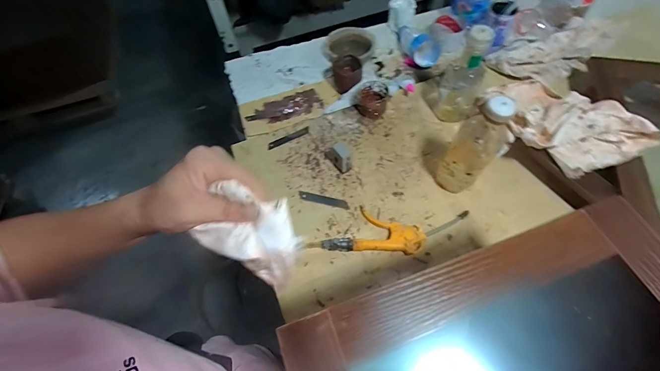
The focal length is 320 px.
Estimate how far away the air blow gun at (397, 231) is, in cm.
56.4
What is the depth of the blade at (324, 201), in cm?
61.3
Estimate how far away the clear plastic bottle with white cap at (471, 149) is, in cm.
52.7
